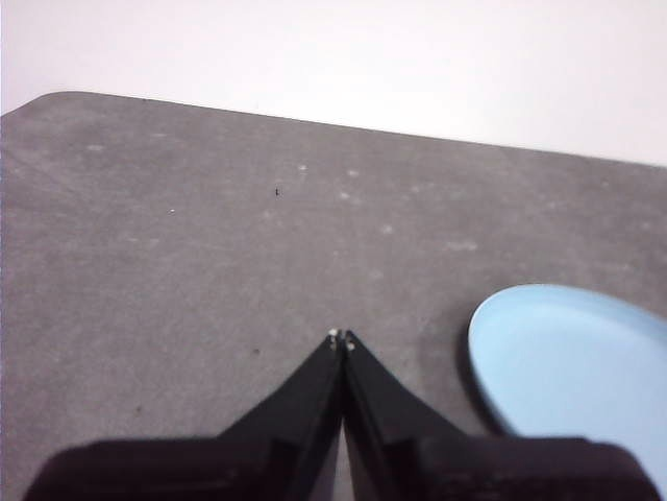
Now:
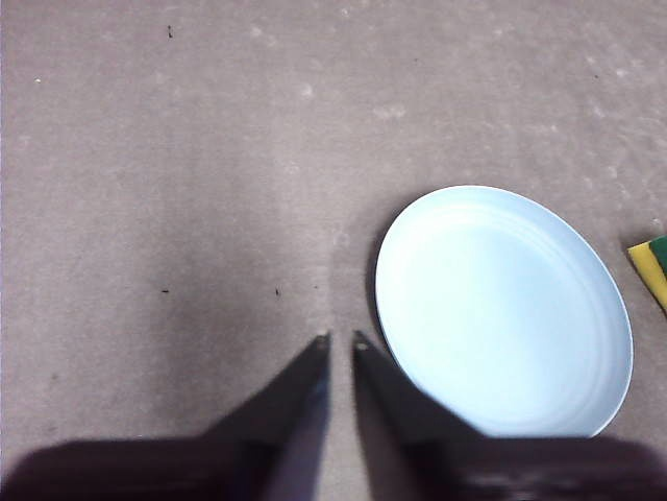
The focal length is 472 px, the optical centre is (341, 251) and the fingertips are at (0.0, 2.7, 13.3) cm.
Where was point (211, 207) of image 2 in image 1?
[302, 294]
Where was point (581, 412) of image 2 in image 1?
out of view
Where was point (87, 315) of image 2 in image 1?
[179, 363]
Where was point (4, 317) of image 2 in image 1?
[104, 356]
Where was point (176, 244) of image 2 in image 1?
[269, 318]
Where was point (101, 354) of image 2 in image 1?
[188, 395]
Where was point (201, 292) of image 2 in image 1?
[290, 356]
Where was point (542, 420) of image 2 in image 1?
out of view
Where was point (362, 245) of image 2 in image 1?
[448, 334]
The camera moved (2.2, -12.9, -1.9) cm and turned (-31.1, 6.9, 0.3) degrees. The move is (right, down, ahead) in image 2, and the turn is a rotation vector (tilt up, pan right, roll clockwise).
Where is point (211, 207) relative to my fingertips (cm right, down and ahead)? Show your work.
Match in image 1: (302, 294)
Lens distortion: small
With the camera's turn undone = (302, 294) rotated by (31.1, -6.9, -0.3) degrees = (234, 20)
Disparity in y = 20 - 207 = -187 px
Pixels from centre = 20 - 251 = -231 px
Depth = (focal length · move down - pixels from centre · move ahead) / disparity = (472 · (-12.9) - (-231) · (-1.9)) / (-187) = (-6088.8 - 438.9) / (-187) = -6527.7 / (-187) = 34.9 cm
Right of the camera = (x - centre x) · depth / focal length = (211 - 341) · 34.9 / 472 = -9.6 cm
Down from the camera = (y - centre y) · depth / focal length = (207 - 251) · 34.9 / 472 = -3.3 cm
From the fingertips = (right, down, depth) - fingertips = (-9.6, -3.3, 34.9) - (0.0, 2.7, 13.3) = (-9.6, -6.0, 21.6) cm
Is that point where the fingertips would close? no
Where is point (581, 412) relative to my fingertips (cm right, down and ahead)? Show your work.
Match in image 1: out of view, so can't triangulate
Estimated depth ≈ 32.6 cm
Right of the camera ≈ 16.4 cm
Down from the camera ≈ 11.1 cm
From the fingertips = (right, down, depth) - fingertips = (16.4, 11.1, 32.6) - (0.0, 2.7, 13.3) = (16.4, 8.4, 19.3) cm
Is that point where the fingertips would close? no
